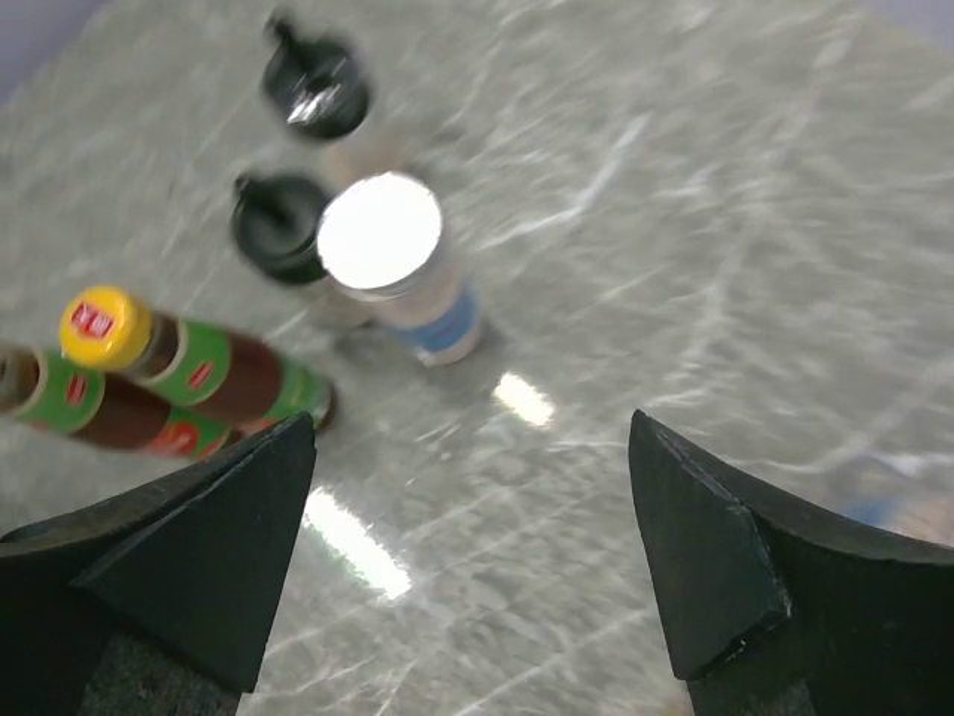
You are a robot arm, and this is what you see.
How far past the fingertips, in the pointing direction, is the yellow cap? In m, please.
0.072 m
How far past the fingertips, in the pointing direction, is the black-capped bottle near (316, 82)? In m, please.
0.254 m
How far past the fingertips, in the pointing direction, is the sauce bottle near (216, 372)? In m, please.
0.089 m
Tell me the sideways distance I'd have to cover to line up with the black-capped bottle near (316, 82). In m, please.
left by 0.096 m
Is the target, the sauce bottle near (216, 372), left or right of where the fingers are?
left
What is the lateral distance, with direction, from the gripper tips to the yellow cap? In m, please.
left by 0.145 m
